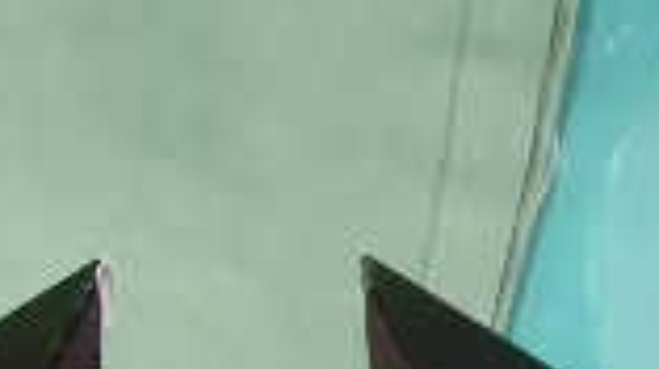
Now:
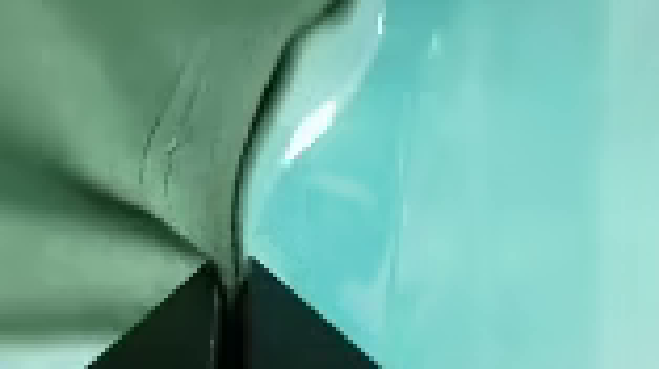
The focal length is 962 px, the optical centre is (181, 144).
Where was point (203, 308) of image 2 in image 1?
on the gripper
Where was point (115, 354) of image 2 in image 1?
on the gripper
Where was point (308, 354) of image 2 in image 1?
on the gripper
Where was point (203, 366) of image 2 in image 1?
on the gripper
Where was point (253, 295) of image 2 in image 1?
on the gripper
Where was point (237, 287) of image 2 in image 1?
on the gripper
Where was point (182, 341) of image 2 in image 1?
on the gripper
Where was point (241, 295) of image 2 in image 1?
on the gripper
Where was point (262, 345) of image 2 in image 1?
on the gripper
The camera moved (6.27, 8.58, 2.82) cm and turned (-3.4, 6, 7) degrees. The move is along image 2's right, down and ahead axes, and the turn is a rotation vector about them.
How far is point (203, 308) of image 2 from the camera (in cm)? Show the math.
Match in image 1: it moves with the camera, so can't triangulate
Depth by eye ≈ 14.3 cm
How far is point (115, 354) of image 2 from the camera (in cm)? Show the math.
Match in image 1: it moves with the camera, so can't triangulate
Depth by eye ≈ 12.7 cm
